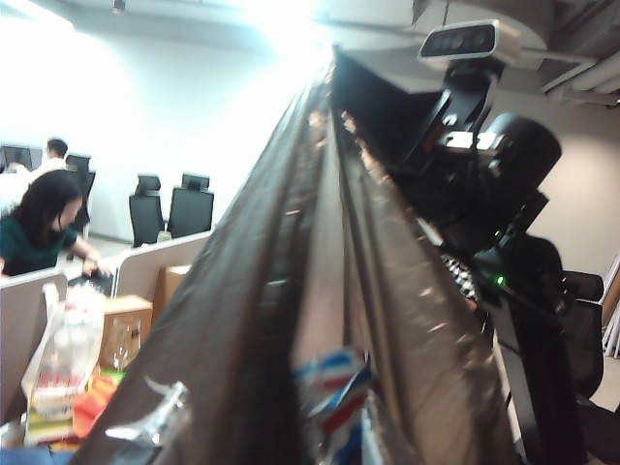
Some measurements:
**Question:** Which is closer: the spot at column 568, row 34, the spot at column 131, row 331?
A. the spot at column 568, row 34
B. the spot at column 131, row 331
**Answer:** B. the spot at column 131, row 331

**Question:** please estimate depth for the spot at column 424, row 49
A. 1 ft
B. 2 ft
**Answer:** A. 1 ft

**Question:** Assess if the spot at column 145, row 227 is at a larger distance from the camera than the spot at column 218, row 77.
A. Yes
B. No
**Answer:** B. No

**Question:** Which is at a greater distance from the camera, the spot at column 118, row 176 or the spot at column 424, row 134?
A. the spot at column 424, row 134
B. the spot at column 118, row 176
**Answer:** B. the spot at column 118, row 176

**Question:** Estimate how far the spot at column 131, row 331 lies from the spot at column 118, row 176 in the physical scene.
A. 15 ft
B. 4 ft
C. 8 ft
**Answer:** A. 15 ft

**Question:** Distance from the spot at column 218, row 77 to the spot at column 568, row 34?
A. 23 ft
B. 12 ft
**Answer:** B. 12 ft

